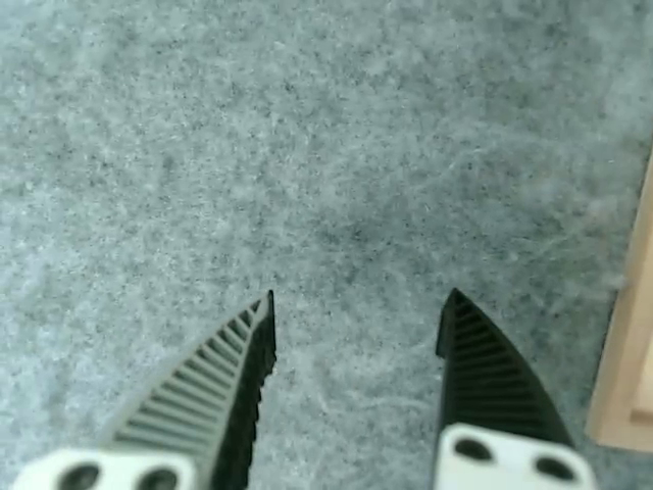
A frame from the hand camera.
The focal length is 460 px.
At what distance from the camera does the spot at pixel (x=579, y=172) appear? Report lengths in cm. Answer: 16.8 cm
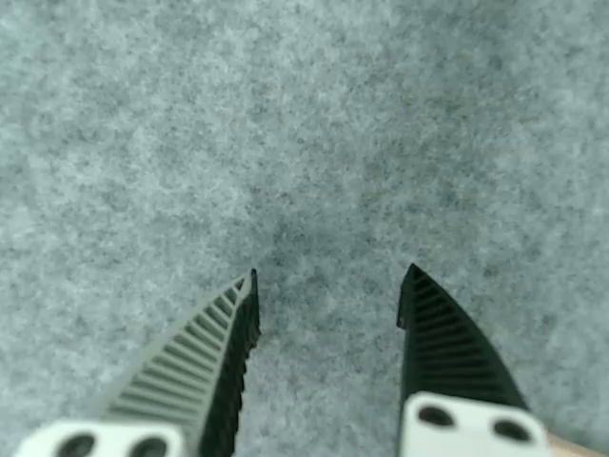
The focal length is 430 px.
At what distance from the camera does the spot at pixel (x=564, y=175) appear? Report lengths in cm. Answer: 13.6 cm
